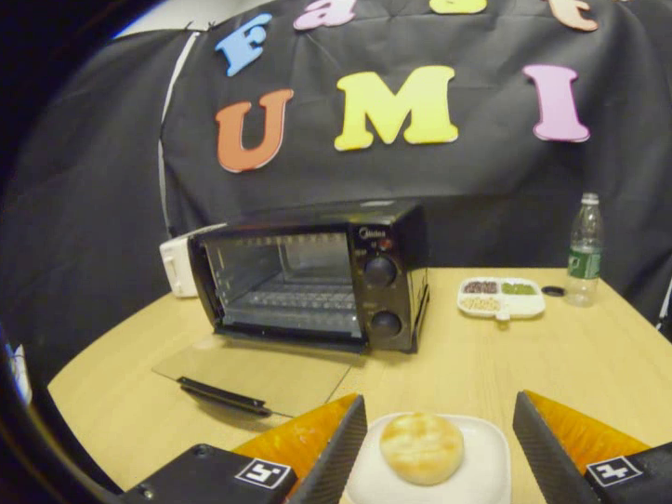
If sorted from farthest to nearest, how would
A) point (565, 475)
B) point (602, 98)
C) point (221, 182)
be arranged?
point (221, 182) > point (602, 98) > point (565, 475)

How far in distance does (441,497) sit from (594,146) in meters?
0.935

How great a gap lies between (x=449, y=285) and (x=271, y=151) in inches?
28.16

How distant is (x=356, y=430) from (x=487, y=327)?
0.363 meters

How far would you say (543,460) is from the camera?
0.212 feet

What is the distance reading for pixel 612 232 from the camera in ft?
1.818

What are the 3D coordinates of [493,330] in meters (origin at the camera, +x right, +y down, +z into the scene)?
(0.234, 0.136, 0.391)

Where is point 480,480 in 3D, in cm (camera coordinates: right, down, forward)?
(9.8, 21.2, 15.3)

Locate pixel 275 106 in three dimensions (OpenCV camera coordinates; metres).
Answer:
(-0.245, -0.540, 0.873)

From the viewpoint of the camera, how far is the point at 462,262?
2.520 ft

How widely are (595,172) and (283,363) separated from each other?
2.952ft

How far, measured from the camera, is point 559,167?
60.8 cm

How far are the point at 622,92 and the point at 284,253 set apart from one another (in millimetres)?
1093

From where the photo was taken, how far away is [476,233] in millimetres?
738

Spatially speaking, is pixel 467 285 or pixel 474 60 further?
pixel 474 60

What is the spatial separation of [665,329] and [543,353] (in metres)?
0.756

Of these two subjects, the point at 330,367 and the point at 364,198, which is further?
the point at 364,198

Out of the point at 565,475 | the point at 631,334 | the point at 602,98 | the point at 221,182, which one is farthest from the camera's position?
the point at 221,182

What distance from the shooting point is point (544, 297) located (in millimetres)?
450

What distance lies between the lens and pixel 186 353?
0.478 meters

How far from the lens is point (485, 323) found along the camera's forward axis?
417 millimetres

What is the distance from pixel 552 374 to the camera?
0.260m
